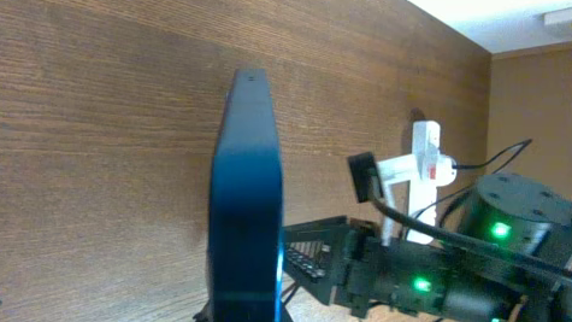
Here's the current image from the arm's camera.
The camera sees point (207, 141) at a depth of 14.5 in.
For point (495, 209) versus point (182, 222), closer to the camera is point (495, 209).
As the crow flies, point (25, 156) to point (233, 10) is 9.2 in.
Of point (25, 156) and point (139, 320), the one with the larger depth is point (139, 320).
The actual distance between point (207, 141) and point (182, 222) is close to 3.1 in.
The camera depth at point (261, 66) is 16.5 in.
